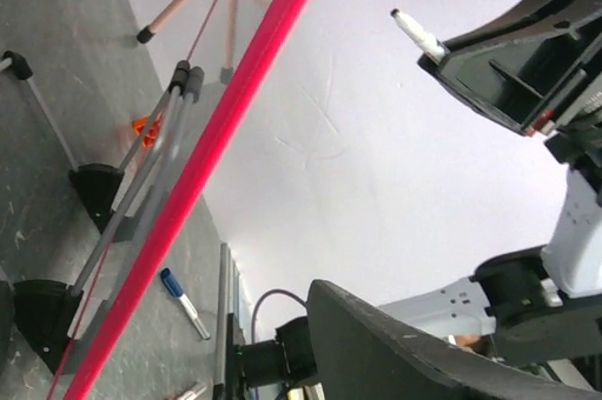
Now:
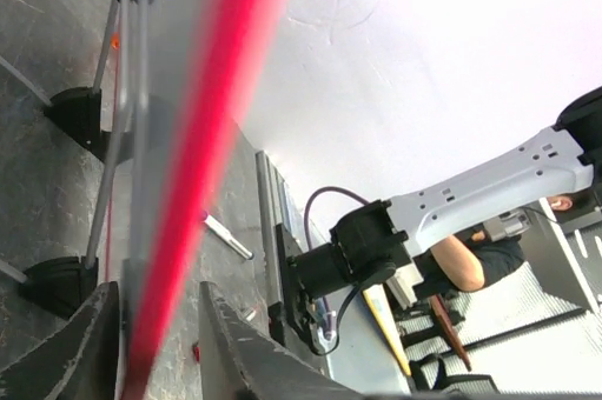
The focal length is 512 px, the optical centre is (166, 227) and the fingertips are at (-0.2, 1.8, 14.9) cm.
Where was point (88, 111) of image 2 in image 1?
[108, 187]
